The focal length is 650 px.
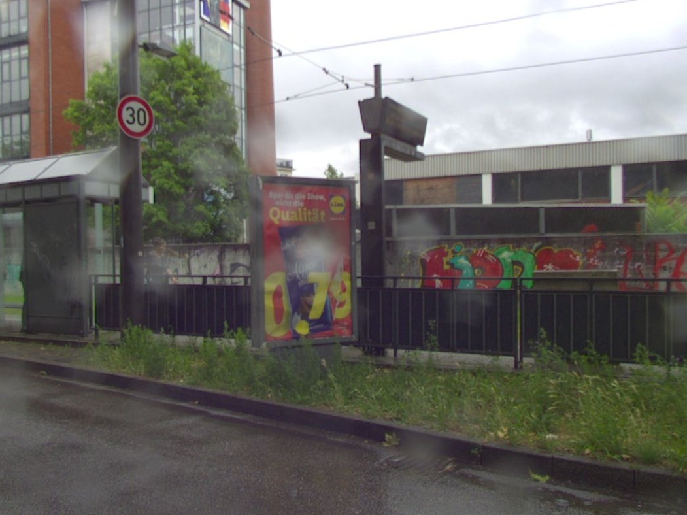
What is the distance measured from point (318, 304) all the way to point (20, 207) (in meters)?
8.76

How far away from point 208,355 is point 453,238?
33.2ft

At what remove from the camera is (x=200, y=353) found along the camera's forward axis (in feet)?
28.6

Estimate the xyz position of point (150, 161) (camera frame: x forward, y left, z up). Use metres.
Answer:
(31.40, 9.59, 4.65)

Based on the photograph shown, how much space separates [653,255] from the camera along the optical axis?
16.5 metres

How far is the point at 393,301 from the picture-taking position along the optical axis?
8012mm

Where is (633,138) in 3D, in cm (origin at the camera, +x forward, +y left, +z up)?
(2210, -923, 371)

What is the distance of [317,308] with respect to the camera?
743 cm

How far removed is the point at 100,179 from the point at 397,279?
17.9ft

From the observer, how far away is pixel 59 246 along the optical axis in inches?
405

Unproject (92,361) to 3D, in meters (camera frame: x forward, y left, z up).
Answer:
(8.31, 3.32, -1.34)

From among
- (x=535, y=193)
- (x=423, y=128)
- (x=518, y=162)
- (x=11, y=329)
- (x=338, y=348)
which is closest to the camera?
(x=338, y=348)

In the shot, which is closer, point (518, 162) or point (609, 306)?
point (609, 306)

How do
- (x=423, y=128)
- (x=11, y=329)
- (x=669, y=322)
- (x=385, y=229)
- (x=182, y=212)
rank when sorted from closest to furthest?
(x=669, y=322) → (x=385, y=229) → (x=423, y=128) → (x=11, y=329) → (x=182, y=212)

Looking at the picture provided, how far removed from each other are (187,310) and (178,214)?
23.9 m

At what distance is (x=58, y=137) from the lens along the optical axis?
3723 centimetres

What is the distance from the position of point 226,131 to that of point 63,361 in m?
25.5

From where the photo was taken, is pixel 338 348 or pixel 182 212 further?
pixel 182 212

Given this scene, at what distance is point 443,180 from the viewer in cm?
2417

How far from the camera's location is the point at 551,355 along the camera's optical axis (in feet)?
23.6

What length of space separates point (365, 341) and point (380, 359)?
296 mm

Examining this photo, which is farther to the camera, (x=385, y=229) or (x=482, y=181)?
(x=482, y=181)

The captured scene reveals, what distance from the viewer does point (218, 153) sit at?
1301 inches
